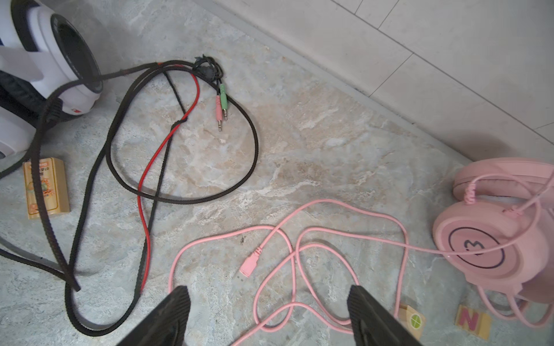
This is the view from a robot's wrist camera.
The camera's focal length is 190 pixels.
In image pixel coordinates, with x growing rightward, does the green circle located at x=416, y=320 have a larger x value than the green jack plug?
Yes
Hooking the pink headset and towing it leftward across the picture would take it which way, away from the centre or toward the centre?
Toward the centre
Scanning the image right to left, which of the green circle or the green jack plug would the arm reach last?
The green jack plug
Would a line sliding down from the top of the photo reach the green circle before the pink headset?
No
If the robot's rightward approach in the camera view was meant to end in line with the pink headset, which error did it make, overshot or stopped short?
Stopped short
